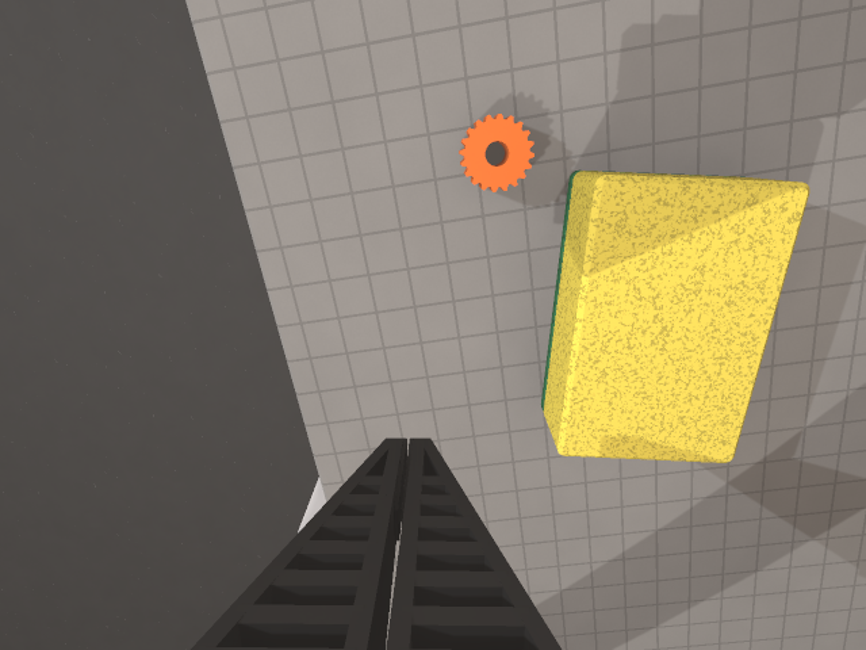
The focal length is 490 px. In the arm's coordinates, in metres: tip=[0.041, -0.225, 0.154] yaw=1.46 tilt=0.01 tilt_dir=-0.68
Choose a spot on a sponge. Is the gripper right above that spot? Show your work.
Sponge: at (665, 310)
Spot straight below the gripper: (423, 329)
Gap right in the image ≈ 0.092 m
Gap up in the image ≈ 0.022 m
Image right, in the arm's axes = (cos(yaw), sin(yaw)) = (cos(1.46), sin(1.46)) = (0.111, 0.994)
Image up, in the arm's axes = (-sin(yaw), cos(yaw)) = (-0.994, 0.111)
Move = gap right * image right + gap up * image up = 0.092 * (0.111, 0.994) + 0.022 * (-0.994, 0.111) = (-0.012, 0.094) m
New position = tip + move = (0.041, -0.225) + (-0.012, 0.094) = (0.029, -0.131) m
Distance to move = sqrt((-0.012)^2 + 0.094^2) = 0.095 m
Lined up (within 0.02 m)? 0.095 >= 0.02, so no
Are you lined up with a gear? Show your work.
Gear: at (513, 152)
Spot straight below the gripper: (423, 329)
Gap right in the image ≈ 0.037 m
Gap up in the image ≈ 0.079 m
Image right, in the arm's axes = (cos(yaw), sin(yaw)) = (cos(1.46), sin(1.46)) = (0.111, 0.994)
Image up, in the arm's axes = (-sin(yaw), cos(yaw)) = (-0.994, 0.111)
Move = gap right * image right + gap up * image up = 0.037 * (0.111, 0.994) + 0.079 * (-0.994, 0.111) = (-0.074, 0.046) m
New position = tip + move = (0.041, -0.225) + (-0.074, 0.046) = (-0.033, -0.179) m
Distance to move = sqrt((-0.074)^2 + 0.046^2) = 0.087 m
Lined up (within 0.02 m)? 0.087 >= 0.02, so no
